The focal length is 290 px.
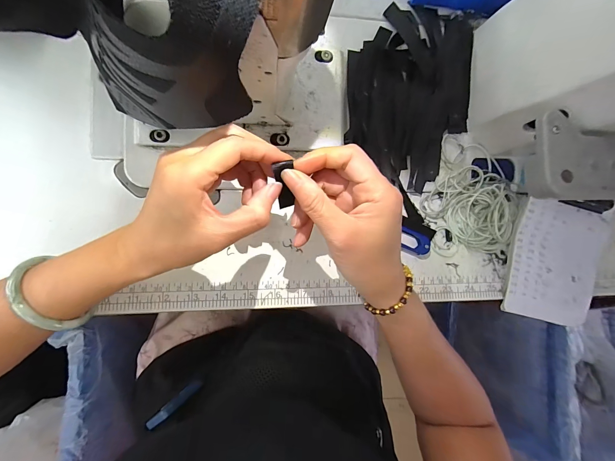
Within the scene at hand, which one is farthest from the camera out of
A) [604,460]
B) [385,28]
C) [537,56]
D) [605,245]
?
[604,460]

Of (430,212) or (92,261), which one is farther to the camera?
(430,212)

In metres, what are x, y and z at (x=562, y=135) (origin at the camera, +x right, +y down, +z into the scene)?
(0.202, -0.076, 0.245)

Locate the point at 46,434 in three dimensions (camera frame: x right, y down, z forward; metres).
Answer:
(-0.398, 0.310, 0.433)

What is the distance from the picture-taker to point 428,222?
327mm

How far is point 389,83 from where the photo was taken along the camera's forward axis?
308 mm

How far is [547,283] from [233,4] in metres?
0.390

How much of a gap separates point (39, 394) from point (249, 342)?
0.402 m

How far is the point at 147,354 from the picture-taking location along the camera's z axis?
17.46 inches

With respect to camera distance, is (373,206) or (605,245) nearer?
(373,206)

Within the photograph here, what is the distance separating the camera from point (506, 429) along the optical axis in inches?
23.39

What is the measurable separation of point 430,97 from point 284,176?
204mm

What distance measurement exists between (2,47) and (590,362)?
1195 millimetres

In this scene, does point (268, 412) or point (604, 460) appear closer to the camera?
point (268, 412)

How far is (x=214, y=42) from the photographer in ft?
0.412

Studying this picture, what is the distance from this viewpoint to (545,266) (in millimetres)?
335

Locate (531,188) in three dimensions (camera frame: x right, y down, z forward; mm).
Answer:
(186, -36, 256)

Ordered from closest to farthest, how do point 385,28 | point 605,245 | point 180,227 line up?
point 180,227 < point 385,28 < point 605,245

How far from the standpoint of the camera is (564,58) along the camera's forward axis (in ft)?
0.788

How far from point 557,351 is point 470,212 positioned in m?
0.399

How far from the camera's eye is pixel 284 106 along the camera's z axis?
26.4 cm

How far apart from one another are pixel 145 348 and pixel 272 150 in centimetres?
41.3

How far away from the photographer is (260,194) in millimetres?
190
